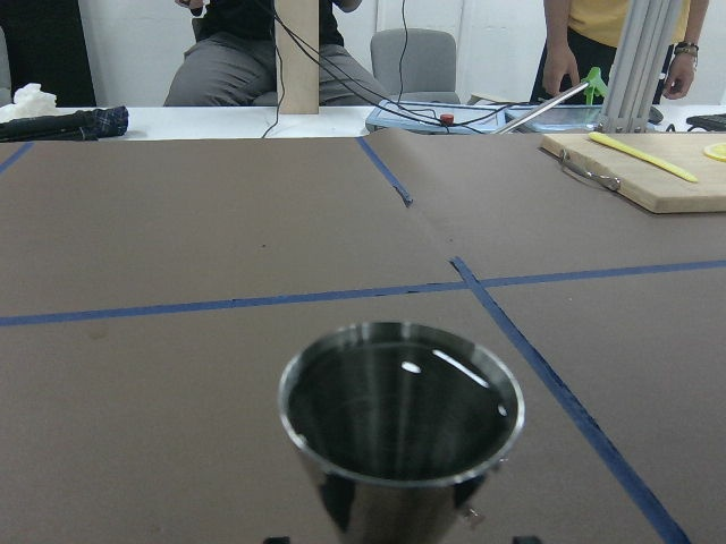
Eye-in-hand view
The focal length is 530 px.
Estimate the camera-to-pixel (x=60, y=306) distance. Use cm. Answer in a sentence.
Relative to the camera, pixel (x=60, y=306) sits at a depth of 33.5 cm.
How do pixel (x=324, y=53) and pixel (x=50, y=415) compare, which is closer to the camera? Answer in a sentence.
For pixel (x=324, y=53) versus pixel (x=50, y=415), closer to the camera is pixel (x=50, y=415).
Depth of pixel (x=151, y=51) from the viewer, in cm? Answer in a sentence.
The z-distance from the camera to pixel (x=151, y=51) is 222.8 cm.
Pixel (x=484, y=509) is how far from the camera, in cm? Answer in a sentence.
The camera sees pixel (x=484, y=509) at a depth of 21.8 cm.
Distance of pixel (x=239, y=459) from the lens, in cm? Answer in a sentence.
Pixel (x=239, y=459) lies at roughly 23.5 cm from the camera.
